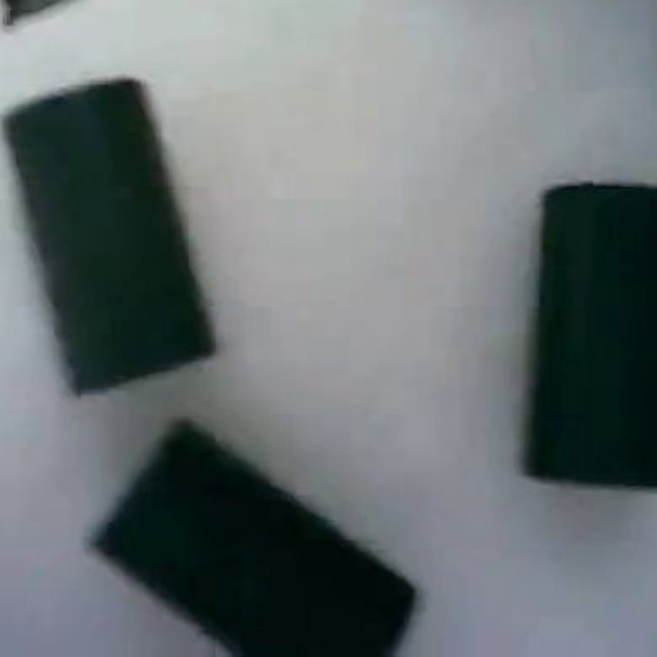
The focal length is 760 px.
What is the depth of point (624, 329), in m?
0.213
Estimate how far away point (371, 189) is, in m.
0.229
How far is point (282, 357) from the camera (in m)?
0.226
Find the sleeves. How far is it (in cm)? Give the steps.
Position in the image: (108, 235)
Edge pixels: (70, 91), (145, 376)
Span in pixels = sqrt((145 - 70)^2 + (376 - 91)^2) = 295 px
Actual span ≈ 7.6 cm
Depth = focal length * actual span / span in pixels = 760 * 7.6 / 295 = 19.6 cm
